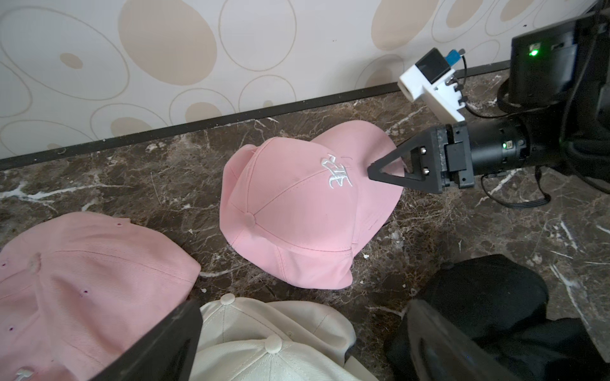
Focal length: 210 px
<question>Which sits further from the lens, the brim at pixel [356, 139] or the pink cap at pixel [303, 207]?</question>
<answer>the brim</answer>
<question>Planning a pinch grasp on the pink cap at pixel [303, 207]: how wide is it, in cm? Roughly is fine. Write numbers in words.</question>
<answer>twenty-one centimetres</answer>
